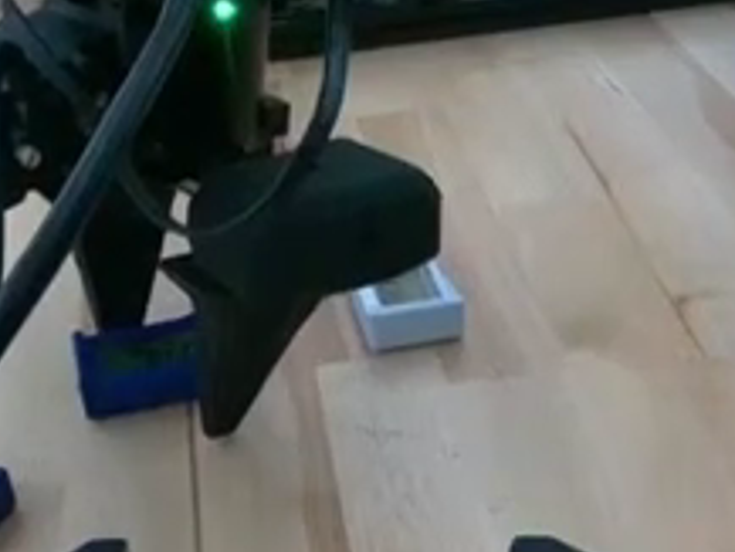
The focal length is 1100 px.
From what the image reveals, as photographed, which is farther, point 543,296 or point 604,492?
point 543,296

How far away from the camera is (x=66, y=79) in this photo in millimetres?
286

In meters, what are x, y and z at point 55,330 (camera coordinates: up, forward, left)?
(-0.021, 0.421, 0.123)

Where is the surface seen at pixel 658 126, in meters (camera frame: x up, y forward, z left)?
(0.067, 0.537, -0.132)

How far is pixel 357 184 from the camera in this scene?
279mm

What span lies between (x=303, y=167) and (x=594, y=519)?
137 millimetres

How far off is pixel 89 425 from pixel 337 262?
0.139m

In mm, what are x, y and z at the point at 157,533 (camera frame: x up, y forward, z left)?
(-79, 326, 65)

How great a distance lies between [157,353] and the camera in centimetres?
38.0

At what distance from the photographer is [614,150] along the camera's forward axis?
517 mm

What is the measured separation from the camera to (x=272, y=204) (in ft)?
0.883

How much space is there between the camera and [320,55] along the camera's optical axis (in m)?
0.628

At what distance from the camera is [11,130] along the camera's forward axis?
28.0cm

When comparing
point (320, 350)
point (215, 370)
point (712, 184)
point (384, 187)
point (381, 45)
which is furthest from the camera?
point (381, 45)

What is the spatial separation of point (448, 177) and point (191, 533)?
0.764ft

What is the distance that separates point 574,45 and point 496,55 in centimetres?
4.1

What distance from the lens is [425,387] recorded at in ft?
1.249

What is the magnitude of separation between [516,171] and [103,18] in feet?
0.835

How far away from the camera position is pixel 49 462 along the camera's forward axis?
1.163 ft

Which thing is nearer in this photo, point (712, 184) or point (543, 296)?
point (543, 296)

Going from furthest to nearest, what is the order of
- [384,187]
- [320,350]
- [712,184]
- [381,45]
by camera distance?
1. [381,45]
2. [712,184]
3. [320,350]
4. [384,187]

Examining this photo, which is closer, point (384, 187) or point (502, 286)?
point (384, 187)

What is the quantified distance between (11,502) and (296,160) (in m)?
0.148
